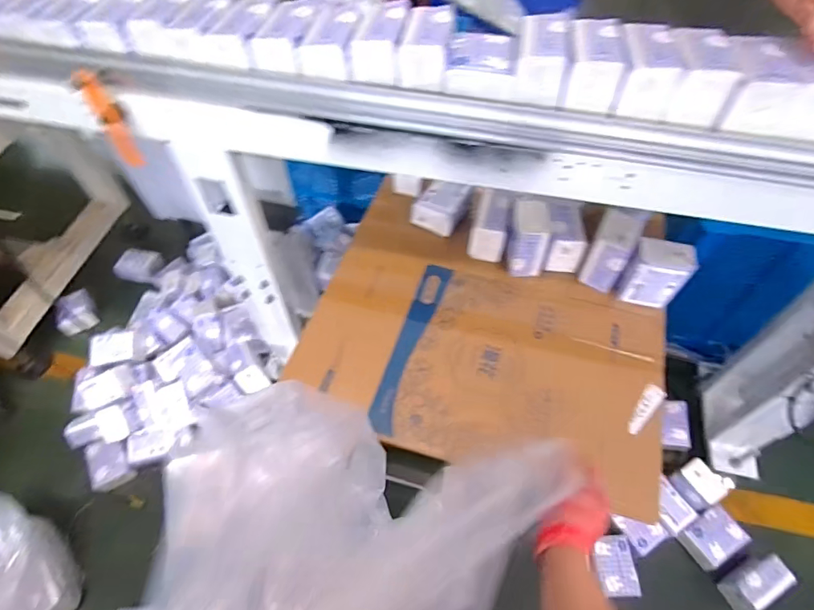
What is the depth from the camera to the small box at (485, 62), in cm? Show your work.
Opposite edges: (446, 65), (515, 65)
Real size parallel to the image plane ≈ 9.2 cm
Size in the image = 515 - 446 = 69 px
Focal length ≈ 460 px
Depth = focal length * real size / size in the image = 460 * 9.2 / 69 = 61.3 cm
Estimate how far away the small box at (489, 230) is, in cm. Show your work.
Opposite edges: (496, 189), (483, 261)
Real size parallel to the image plane ≈ 14.8 cm
Size in the image = sqrt((496 - 483)^2 + (261 - 189)^2) = 73 px
Depth = focal length * real size / size in the image = 460 * 14.8 / 73 = 93.3 cm
